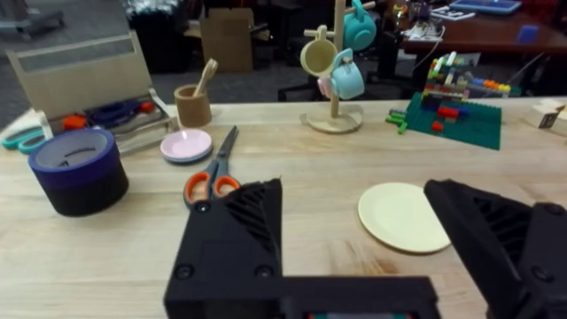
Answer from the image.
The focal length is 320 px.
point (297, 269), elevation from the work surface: 0 mm
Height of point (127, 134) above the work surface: 26 mm
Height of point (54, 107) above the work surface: 62 mm
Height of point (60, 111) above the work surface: 52 mm
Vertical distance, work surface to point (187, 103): 49 mm
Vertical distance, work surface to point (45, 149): 69 mm
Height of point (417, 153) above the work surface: 0 mm
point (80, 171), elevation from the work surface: 64 mm
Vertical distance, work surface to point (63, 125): 34 mm
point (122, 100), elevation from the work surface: 46 mm
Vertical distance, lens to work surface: 296 mm
